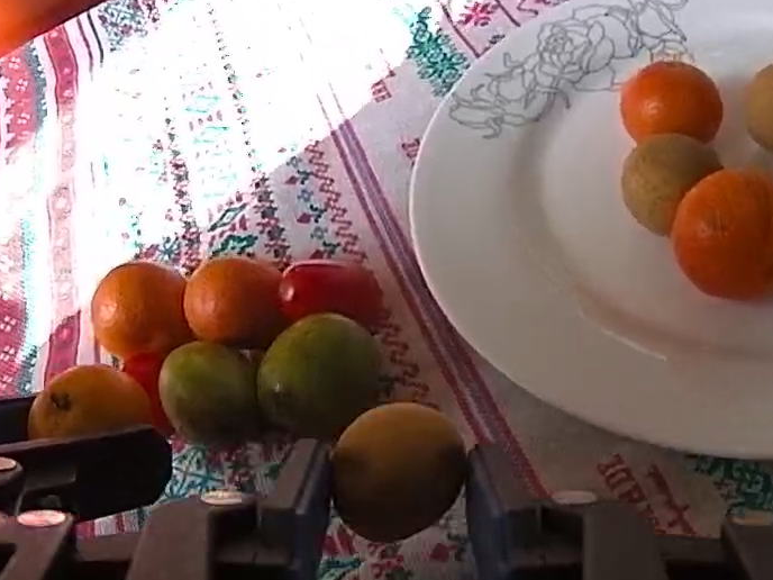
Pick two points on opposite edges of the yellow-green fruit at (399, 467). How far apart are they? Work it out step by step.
True size ≈ 2.3 cm
Edges: (399, 404), (399, 540)
Size in the image = 540 − 404 = 136 px
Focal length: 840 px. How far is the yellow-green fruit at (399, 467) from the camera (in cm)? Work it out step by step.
Depth = focal length × true size ÷ size in the image = 840 × 2.3 ÷ 136 = 14.2 cm
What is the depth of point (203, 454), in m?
0.219
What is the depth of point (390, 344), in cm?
22.7
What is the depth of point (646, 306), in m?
0.201
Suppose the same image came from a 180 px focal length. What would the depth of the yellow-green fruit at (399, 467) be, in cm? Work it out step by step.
Depth = focal length × true size ÷ size in the image = 180 × 2.3 ÷ 136 = 3.0 cm
